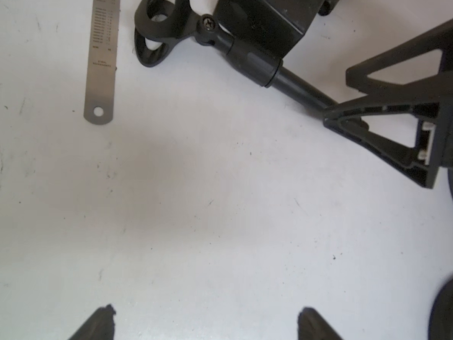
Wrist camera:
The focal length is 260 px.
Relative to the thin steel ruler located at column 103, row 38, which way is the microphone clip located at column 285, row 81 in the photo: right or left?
right
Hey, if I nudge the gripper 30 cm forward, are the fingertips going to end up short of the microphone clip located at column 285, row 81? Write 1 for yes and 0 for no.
0
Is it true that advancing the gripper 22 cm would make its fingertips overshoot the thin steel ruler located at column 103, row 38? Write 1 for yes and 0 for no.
1
